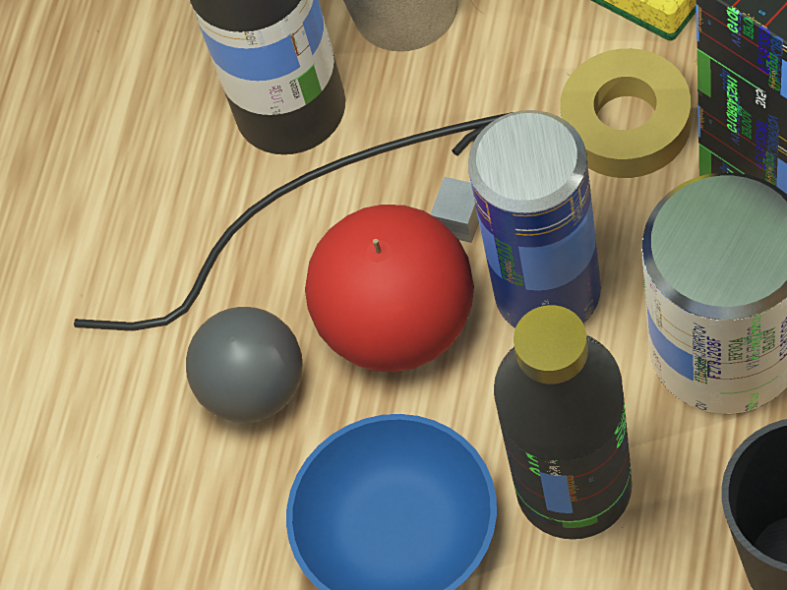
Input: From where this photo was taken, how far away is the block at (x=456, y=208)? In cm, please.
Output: 108.7 cm
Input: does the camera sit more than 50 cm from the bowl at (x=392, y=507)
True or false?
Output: True
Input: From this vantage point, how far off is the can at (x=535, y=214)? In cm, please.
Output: 95.7 cm
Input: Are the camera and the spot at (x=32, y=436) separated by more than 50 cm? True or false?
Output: True
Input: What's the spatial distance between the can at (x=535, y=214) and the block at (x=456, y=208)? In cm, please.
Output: 13.4 cm
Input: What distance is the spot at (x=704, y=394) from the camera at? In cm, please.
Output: 102.0 cm
